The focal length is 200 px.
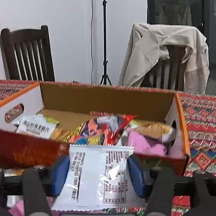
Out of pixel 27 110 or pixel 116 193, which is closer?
pixel 116 193

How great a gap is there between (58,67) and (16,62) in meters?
0.504

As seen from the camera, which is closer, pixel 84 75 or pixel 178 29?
pixel 178 29

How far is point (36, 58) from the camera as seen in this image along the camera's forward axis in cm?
106.9

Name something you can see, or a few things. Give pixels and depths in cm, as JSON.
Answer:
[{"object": "white packet", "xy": [36, 129], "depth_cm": 30.4}, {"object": "white snack sachet", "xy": [98, 177], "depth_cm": 11.8}]

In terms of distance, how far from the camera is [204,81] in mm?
1118

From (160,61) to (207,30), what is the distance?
0.906 metres

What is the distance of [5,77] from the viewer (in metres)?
0.877

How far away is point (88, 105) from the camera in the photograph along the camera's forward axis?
449 mm

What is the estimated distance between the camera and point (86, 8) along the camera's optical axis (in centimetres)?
159.9

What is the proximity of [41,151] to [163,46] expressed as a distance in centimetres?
110.4

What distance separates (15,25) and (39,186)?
103.1 cm

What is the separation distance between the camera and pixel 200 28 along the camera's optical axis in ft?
5.603

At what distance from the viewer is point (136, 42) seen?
119.1cm

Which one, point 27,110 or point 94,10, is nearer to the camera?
point 27,110

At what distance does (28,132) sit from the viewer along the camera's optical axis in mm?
297

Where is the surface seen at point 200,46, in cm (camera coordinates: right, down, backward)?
(56.2, -37.0, -106.7)

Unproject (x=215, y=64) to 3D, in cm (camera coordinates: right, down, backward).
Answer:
(125.7, -50.7, -203.3)
